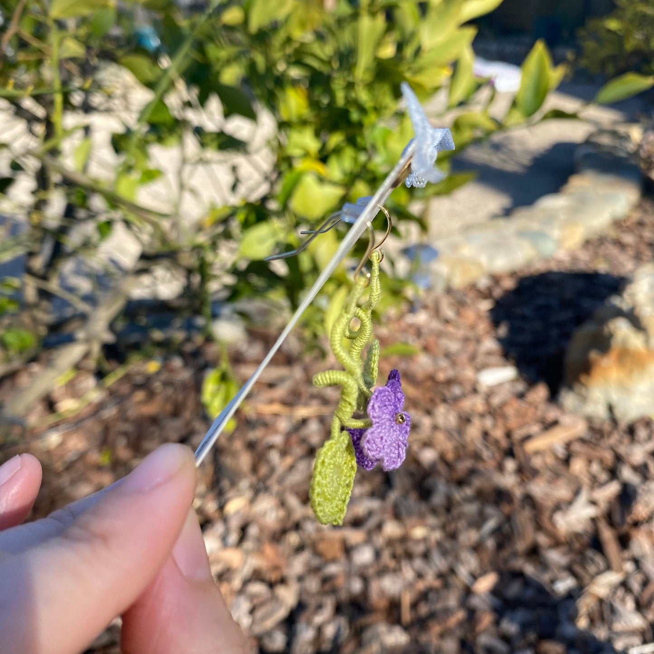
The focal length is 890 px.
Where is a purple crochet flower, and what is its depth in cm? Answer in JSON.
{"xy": [384, 427], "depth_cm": 16.3}
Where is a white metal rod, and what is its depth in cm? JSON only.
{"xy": [308, 298], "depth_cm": 14.2}
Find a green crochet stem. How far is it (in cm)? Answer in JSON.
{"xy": [350, 400], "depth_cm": 16.6}
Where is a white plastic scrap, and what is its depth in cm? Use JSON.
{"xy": [424, 143], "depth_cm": 13.5}
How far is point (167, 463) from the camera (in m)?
0.17
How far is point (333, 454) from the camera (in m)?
0.17
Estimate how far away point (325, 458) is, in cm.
16.7
